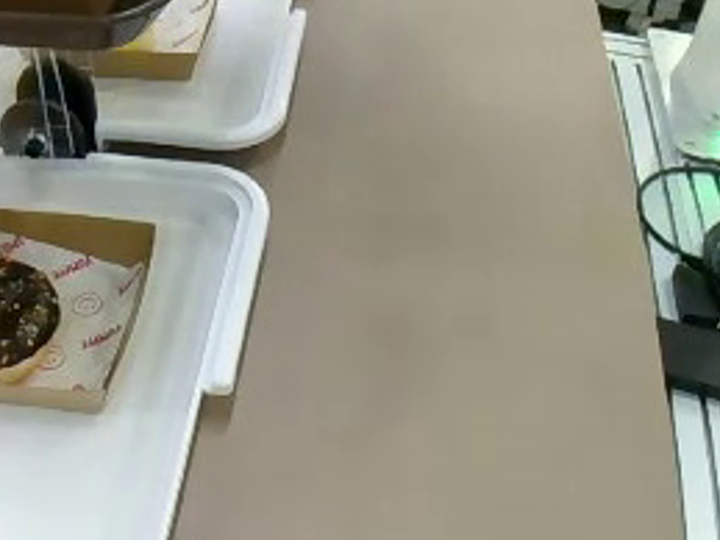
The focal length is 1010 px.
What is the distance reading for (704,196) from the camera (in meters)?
0.95

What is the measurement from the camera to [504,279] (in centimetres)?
63.2

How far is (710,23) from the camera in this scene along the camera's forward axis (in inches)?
38.53

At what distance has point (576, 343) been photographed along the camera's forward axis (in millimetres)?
600

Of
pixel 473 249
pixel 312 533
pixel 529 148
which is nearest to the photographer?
pixel 312 533

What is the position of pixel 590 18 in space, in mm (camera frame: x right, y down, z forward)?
(210, -229, 882)

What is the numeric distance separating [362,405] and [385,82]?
0.31 metres

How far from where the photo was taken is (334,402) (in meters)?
0.55

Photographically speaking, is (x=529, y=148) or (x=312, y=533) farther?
(x=529, y=148)

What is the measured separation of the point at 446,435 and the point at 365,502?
0.206ft

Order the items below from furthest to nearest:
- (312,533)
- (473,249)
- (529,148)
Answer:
(529,148), (473,249), (312,533)

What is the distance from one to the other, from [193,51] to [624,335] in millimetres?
369

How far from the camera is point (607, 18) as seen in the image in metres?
2.72

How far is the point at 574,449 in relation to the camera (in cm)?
54.5

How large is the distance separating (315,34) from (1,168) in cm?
29.6

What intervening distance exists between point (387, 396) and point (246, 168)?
210 mm

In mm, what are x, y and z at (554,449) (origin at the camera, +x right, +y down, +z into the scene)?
(108, 97, 544)

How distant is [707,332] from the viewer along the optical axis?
0.80 m

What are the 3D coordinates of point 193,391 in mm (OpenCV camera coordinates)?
(-87, 63, 520)

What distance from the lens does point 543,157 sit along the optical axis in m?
0.72

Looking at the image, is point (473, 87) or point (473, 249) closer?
point (473, 249)

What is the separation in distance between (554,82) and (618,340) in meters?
0.27
